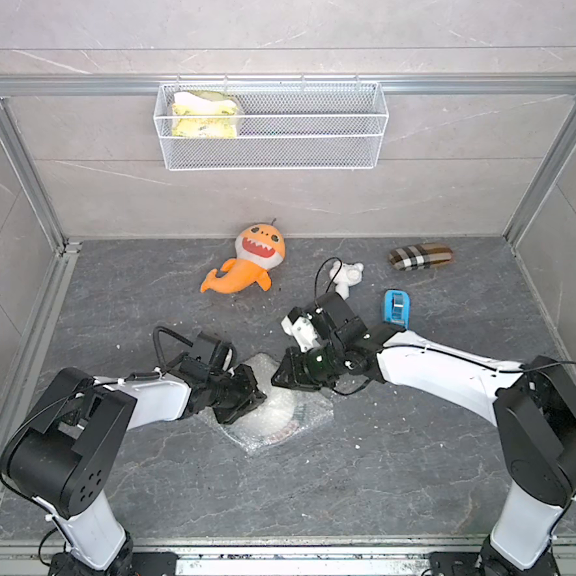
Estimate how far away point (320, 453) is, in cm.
87.9
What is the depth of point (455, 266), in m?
1.173
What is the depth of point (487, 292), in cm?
112.5
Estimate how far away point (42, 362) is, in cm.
102.8
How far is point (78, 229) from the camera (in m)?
1.248
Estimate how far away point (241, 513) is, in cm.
81.7
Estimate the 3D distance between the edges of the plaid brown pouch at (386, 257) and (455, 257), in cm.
16.3
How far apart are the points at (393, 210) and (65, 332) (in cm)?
83.6
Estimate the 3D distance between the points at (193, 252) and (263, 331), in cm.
30.0
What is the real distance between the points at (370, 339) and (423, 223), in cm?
66.6
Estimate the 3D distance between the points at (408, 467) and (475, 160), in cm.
68.9
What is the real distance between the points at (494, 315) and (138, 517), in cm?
85.2
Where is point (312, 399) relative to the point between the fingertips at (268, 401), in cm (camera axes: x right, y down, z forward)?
8.5, -0.6, -0.9
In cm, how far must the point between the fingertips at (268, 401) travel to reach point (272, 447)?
9.2
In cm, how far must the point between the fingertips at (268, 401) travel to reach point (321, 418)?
10.8
